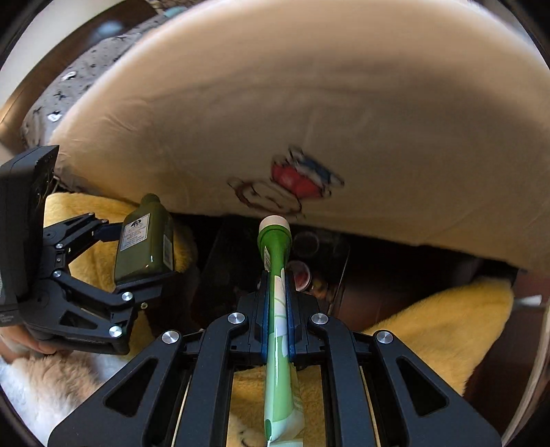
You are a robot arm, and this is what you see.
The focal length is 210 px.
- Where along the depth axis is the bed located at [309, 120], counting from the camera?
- 11.1 cm.
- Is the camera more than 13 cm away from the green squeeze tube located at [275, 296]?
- nope
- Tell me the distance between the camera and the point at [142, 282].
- Estimated at 11.7 cm.
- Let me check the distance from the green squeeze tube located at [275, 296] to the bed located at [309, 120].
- 9.7 cm or so.
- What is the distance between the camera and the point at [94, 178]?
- That's 25.8 cm.
